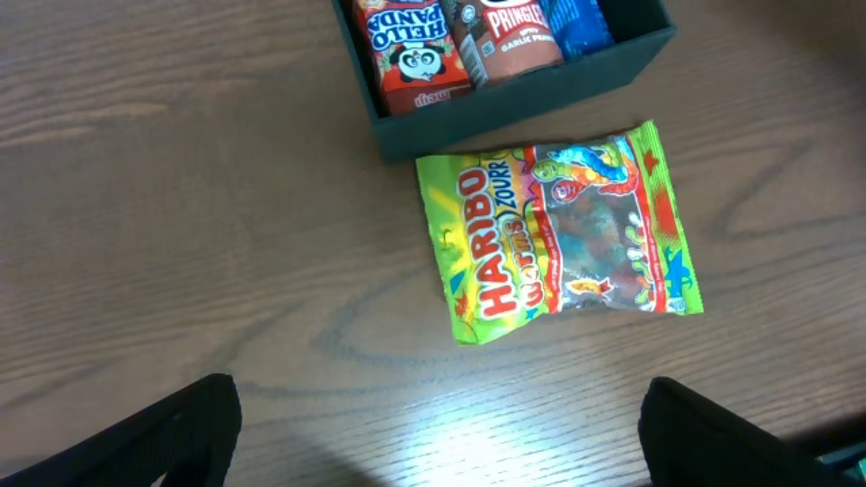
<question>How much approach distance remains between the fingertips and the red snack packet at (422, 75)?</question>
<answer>247 millimeters</answer>
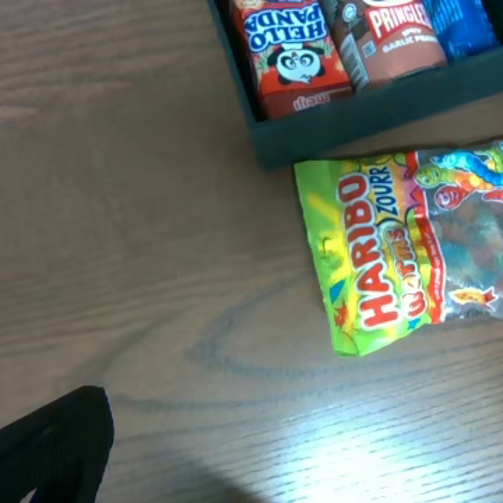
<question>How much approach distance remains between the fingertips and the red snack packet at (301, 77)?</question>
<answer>247 millimeters</answer>
